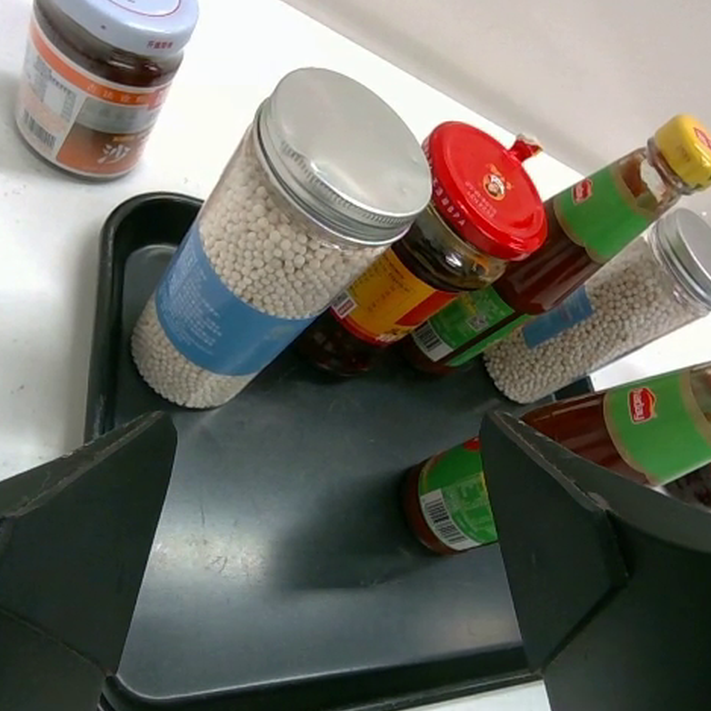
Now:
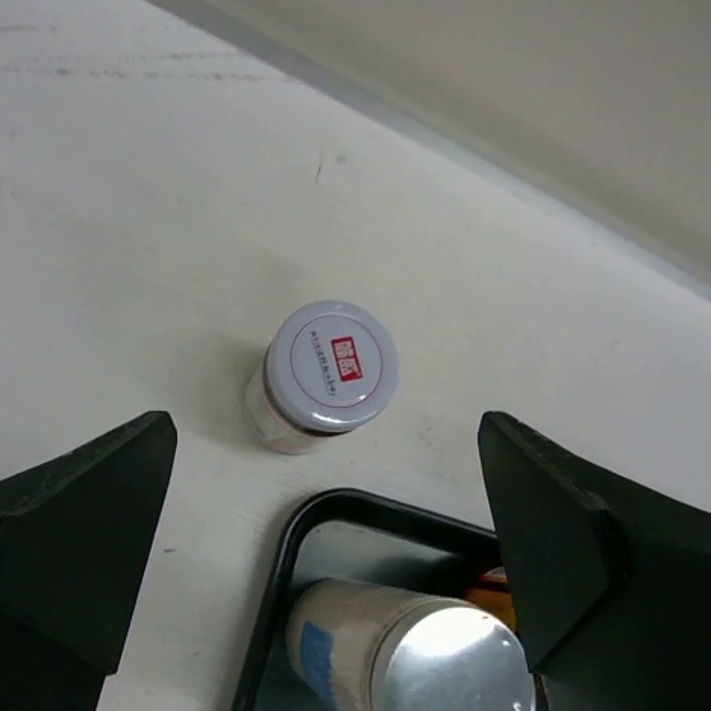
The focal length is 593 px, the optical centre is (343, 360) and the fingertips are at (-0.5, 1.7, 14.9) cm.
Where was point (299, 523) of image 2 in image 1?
[118, 233]
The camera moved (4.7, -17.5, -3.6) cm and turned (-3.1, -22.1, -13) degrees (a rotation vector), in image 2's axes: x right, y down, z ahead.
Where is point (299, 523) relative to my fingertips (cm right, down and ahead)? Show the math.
Match in image 1: (118, 233)
Lens distortion: small
With the camera's turn undone = (118, 233) rotated by (3.1, 22.1, 13) degrees = (389, 187)
Disparity in y = 187 − 523 = -336 px
Pixels from centre = 187 − 360 = -173 px
Depth = (focal length × move down − pixels from centre × move ahead) / disparity = (593 × (-17.5) − (-173) × (-3.6)) / (-336) = (-10377.5 − 622.8) / (-336) = -11000.3 / (-336) = 32.7 cm
Right of the camera = (x − centre x) × depth / focal length = (299 − 343) × 32.7 / 593 = -2.4 cm
Down from the camera = (y − centre y) × depth / focal length = (523 − 360) × 32.7 / 593 = 9.0 cm
From the fingertips = (right, down, depth) − fingertips = (-2.4, 9.0, 32.7) − (-0.5, 1.7, 14.9) = (-1.9, 7.3, 17.8) cm
Would closing now pinch that exact spot? no
